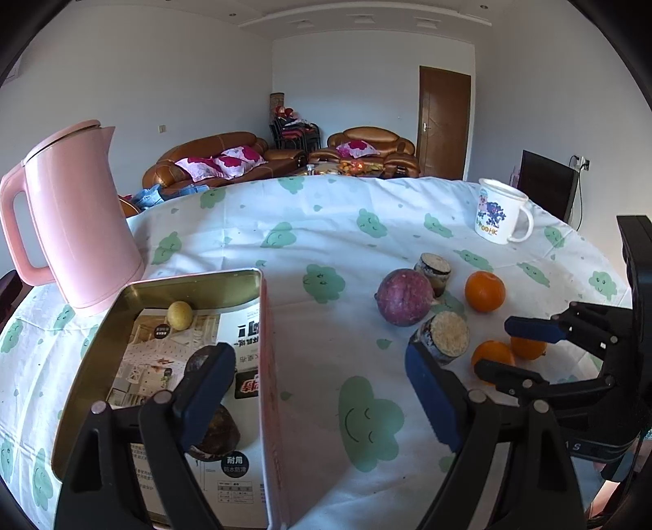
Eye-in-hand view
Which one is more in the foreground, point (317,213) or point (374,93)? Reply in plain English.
Point (317,213) sits closer.

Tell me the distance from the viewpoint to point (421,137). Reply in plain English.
It's 341.6 cm away.

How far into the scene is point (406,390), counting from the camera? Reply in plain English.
About 16.0 cm from the camera.

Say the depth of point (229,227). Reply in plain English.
Around 34.7 cm.

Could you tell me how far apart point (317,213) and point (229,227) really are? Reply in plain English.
13.7 cm or so.

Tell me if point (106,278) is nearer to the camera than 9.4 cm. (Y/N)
N

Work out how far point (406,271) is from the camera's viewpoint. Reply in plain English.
The camera is 20.1 cm from point (406,271).

